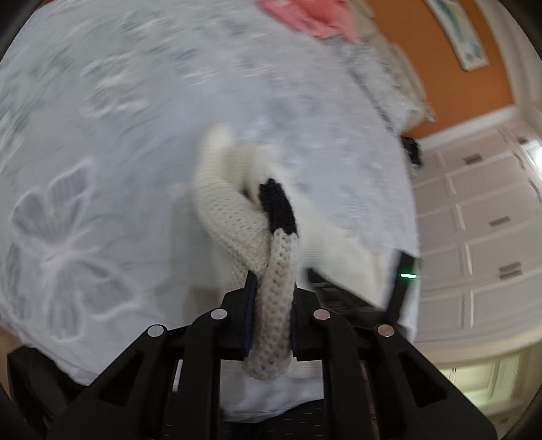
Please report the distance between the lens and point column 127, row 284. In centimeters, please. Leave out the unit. 14.6
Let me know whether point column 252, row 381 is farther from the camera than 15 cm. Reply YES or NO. YES
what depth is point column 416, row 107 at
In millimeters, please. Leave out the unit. 1386
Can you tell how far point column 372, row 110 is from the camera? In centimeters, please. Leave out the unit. 105.9
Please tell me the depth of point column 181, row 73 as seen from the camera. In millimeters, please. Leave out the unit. 230
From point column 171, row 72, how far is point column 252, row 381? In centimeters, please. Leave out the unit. 41.3
